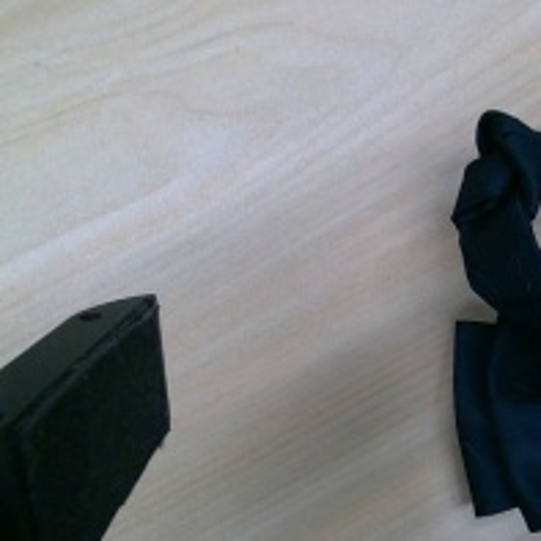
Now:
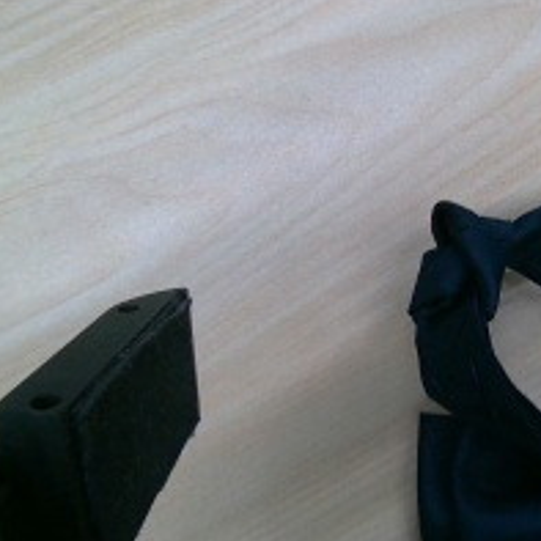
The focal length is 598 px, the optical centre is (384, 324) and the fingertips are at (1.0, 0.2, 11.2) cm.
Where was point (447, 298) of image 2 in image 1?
[492, 200]
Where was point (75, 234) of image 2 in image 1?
[130, 146]
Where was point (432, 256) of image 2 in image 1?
[476, 165]
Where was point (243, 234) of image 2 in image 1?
[291, 151]
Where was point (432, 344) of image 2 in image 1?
[476, 246]
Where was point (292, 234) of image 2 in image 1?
[338, 152]
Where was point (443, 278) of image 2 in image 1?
[488, 181]
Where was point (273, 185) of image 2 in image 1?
[320, 106]
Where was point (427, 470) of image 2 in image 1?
[462, 373]
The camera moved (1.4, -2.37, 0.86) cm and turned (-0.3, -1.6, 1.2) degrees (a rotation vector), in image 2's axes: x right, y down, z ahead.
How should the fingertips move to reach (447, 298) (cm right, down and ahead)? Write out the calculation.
In image 1: (492, 200)
Lens distortion: small
With the camera's turn undone = (492, 200) rotated by (0.3, 1.6, -1.2) degrees = (507, 194)
Shift in y = 194 - 298 = -104 px
Pixels from centre = 194 - 324 = -130 px
Depth = (focal length × move down - pixels from centre × move ahead) / shift = (598 × (-2.37) - (-130) × 0.86) / (-104) = (-1417.26 - (-111.8)) / (-104) = -1305.46 / (-104) = 12.6 cm
Right of the camera = (x - centre x) × depth / focal length = (447 - 384) × 12.6 / 598 = 1.3 cm
Down from the camera = (y - centre y) × depth / focal length = (298 - 324) × 12.6 / 598 = -0.5 cm
Offset = (right, down, depth) - fingertips = (1.3, -0.5, 12.6) - (1.0, 0.2, 11.2) = (0.3, -0.7, 1.4) cm
If I closed now, would that point be between the fingertips? no
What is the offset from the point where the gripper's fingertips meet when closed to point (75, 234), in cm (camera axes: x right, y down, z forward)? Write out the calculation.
In image 1: (130, 146)
Lens distortion: small
With the camera's turn undone = (130, 146) rotated by (0.3, 1.6, -1.2) degrees = (145, 150)
Shift in y = 150 - 234 = -84 px
Pixels from centre = 150 - 324 = -174 px
Depth = (focal length × move down - pixels from centre × move ahead) / shift = (598 × (-2.37) - (-174) × 0.86) / (-84) = (-1417.26 - (-149.64)) / (-84) = -1267.62 / (-84) = 15.1 cm
Right of the camera = (x - centre x) × depth / focal length = (75 - 384) × 15.1 / 598 = -7.8 cm
Down from the camera = (y - centre y) × depth / focal length = (234 - 324) × 15.1 / 598 = -2.3 cm
Offset = (right, down, depth) - fingertips = (-7.8, -2.3, 15.1) - (1.0, 0.2, 11.2) = (-8.8, -2.5, 3.9) cm
If I closed now, would that point be between the fingertips? no
